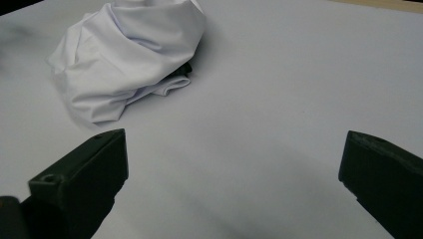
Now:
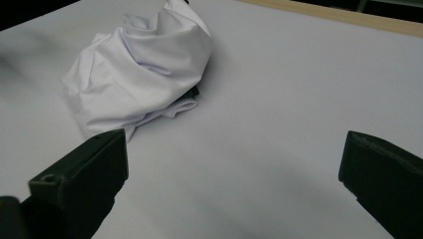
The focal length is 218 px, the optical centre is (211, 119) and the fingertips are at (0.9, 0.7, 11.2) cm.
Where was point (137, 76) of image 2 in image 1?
[127, 50]
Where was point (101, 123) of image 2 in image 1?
[88, 100]
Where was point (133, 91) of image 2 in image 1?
[122, 66]
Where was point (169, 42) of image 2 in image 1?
[159, 14]
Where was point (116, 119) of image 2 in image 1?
[104, 95]
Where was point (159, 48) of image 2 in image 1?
[149, 20]
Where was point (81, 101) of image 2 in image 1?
[67, 77]
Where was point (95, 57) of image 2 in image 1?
[82, 32]
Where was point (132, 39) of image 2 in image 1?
[120, 11]
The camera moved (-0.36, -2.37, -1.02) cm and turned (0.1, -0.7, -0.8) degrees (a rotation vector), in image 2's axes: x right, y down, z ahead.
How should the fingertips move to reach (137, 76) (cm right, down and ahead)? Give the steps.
Match in image 1: (127, 50)
Lens distortion: small
Without the rotation = (127, 50) rotated by (-0.1, 0.7, 0.8) degrees = (131, 50)
Disparity in y = 50 - 76 = -26 px
Pixels from centre = 50 - 119 = -69 px
Depth = (focal length * move down - pixels from centre * move ahead) / disparity = (218 * (-2.37) - (-69) * (-1.02)) / (-26) = (-516.66 - 70.38) / (-26) = -587.04 / (-26) = 22.6 cm
Right of the camera = (x - centre x) * depth / focal length = (137 - 211) * 22.6 / 218 = -7.7 cm
Down from the camera = (y - centre y) * depth / focal length = (76 - 119) * 22.6 / 218 = -4.5 cm
Offset = (right, down, depth) - fingertips = (-7.7, -4.5, 22.6) - (0.9, 0.7, 11.2) = (-8.6, -5.2, 11.4) cm
Between the fingers? no
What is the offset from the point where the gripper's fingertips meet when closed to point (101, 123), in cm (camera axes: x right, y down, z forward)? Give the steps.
Match in image 1: (88, 100)
Lens distortion: small
Without the rotation = (88, 100) rotated by (-0.1, 0.7, 0.8) degrees = (92, 99)
Disparity in y = 99 - 123 = -24 px
Pixels from centre = 99 - 119 = -20 px
Depth = (focal length * move down - pixels from centre * move ahead) / disparity = (218 * (-2.37) - (-20) * (-1.02)) / (-24) = (-516.66 - 20.4) / (-24) = -537.06 / (-24) = 22.4 cm
Right of the camera = (x - centre x) * depth / focal length = (101 - 211) * 22.4 / 218 = -11.3 cm
Down from the camera = (y - centre y) * depth / focal length = (123 - 119) * 22.4 / 218 = 0.4 cm
Offset = (right, down, depth) - fingertips = (-11.3, 0.4, 22.4) - (0.9, 0.7, 11.2) = (-12.2, -0.3, 11.2) cm
Between the fingers? no
